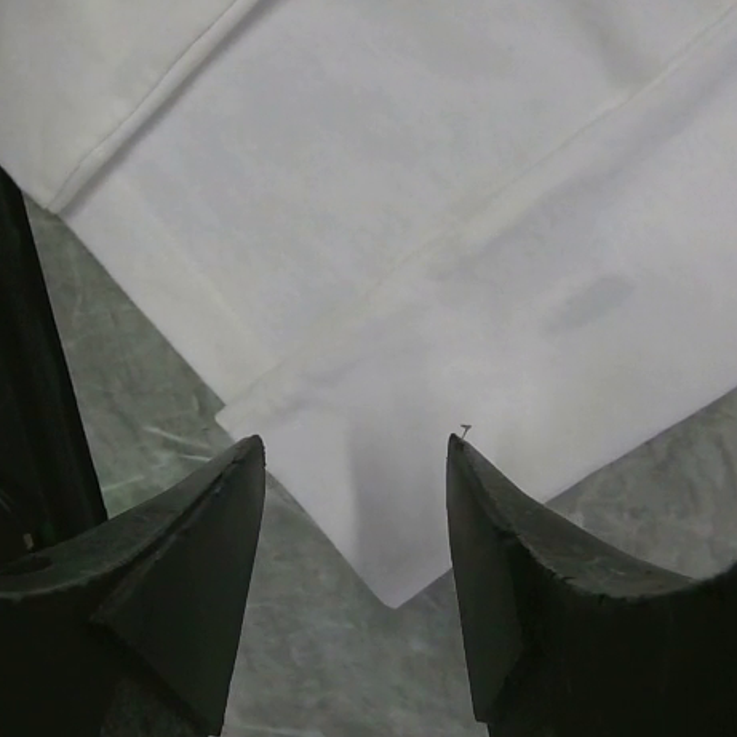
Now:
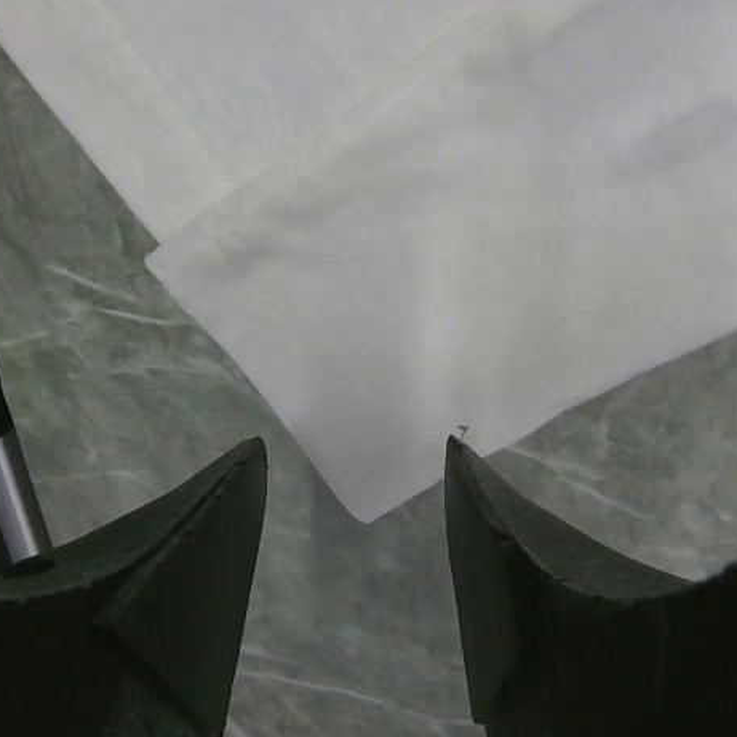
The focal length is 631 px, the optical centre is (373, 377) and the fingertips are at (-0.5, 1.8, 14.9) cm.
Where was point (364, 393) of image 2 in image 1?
[384, 502]
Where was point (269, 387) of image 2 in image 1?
[310, 503]
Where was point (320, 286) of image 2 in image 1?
[343, 426]
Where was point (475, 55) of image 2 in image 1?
[433, 264]
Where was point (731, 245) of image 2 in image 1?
[644, 371]
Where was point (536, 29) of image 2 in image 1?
[472, 245]
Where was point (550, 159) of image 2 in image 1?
[498, 325]
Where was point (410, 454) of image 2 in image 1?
[426, 547]
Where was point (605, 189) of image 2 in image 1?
[541, 341]
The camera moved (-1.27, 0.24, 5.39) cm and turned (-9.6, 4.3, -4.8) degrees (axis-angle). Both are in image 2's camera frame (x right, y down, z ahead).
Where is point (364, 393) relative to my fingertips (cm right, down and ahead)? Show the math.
In image 1: (384, 502)
Lens distortion: small
With the camera's turn undone = (384, 502) rotated by (9.6, -4.3, 4.8) degrees = (331, 393)
Shift in x = 331 - 364 = -33 px
Pixels from centre = 331 - 373 = -42 px
Depth = (focal length * move right - pixels from centre * move ahead) / shift = (631 * (-1.27) - (-42) * 5.39) / (-33) = (-801.37 - (-226.38)) / (-33) = -574.99 / (-33) = 17.4 cm
Right of the camera = (x - centre x) * depth / focal length = (364 - 373) * 17.4 / 631 = -0.2 cm
Down from the camera = (y - centre y) * depth / focal length = (393 - 377) * 17.4 / 631 = 0.4 cm
From the fingertips = (right, down, depth) - fingertips = (-0.2, 0.4, 17.4) - (-0.5, 1.8, 14.9) = (0.3, -1.4, 2.5) cm
Is that point where the fingertips would close? no
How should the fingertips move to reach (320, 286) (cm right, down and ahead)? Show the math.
In image 1: (343, 426)
Lens distortion: small
With the camera's turn undone = (343, 426) rotated by (9.6, -4.3, 4.8) degrees = (296, 315)
Shift in y = 315 - 286 = 29 px
Pixels from centre = 315 - 377 = -62 px
Depth = (focal length * move down - pixels from centre * move ahead) / shift = (631 * 0.24 - (-62) * 5.39) / 29 = (151.44 - (-334.18)) / 29 = 485.62 / 29 = 16.7 cm
Right of the camera = (x - centre x) * depth / focal length = (320 - 373) * 16.7 / 631 = -1.4 cm
Down from the camera = (y - centre y) * depth / focal length = (286 - 377) * 16.7 / 631 = -2.4 cm
From the fingertips = (right, down, depth) - fingertips = (-1.4, -2.4, 16.7) - (-0.5, 1.8, 14.9) = (-0.9, -4.2, 1.8) cm
Is that point where the fingertips would close? no
